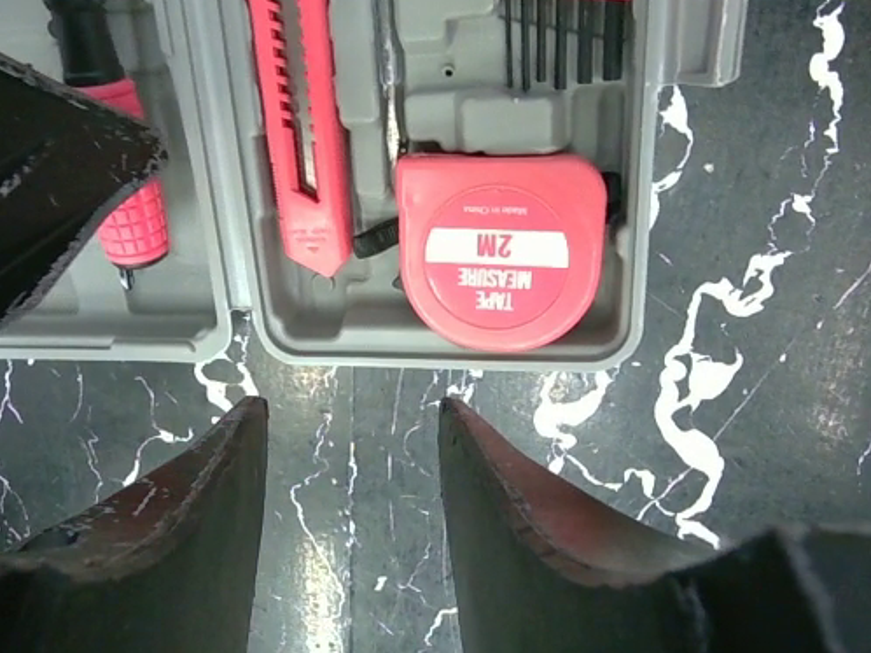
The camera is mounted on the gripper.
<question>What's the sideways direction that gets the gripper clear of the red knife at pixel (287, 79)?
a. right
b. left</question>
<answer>a.</answer>
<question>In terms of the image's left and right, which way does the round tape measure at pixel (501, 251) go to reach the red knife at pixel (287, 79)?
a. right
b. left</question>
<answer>b.</answer>
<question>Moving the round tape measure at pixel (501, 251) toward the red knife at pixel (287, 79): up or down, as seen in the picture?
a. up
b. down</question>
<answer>a.</answer>
